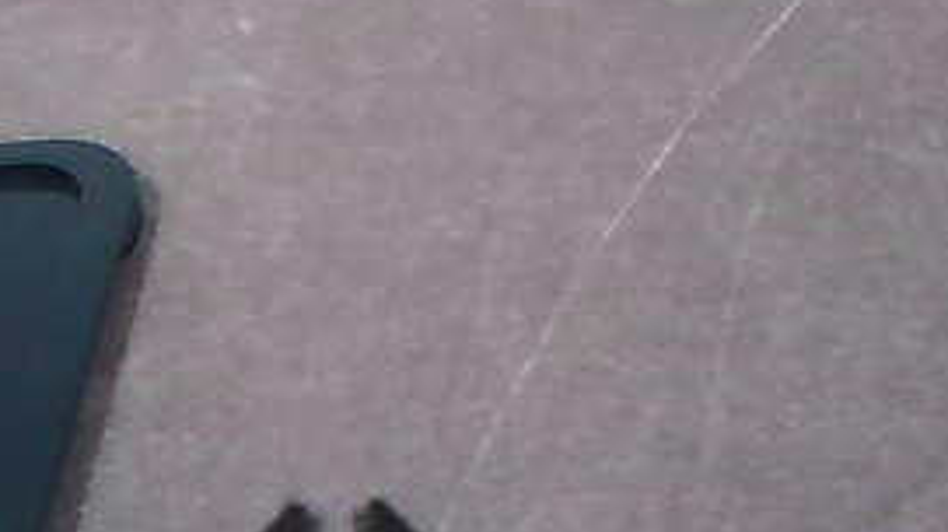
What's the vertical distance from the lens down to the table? 207 millimetres.
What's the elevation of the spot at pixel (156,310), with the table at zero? 0 millimetres.
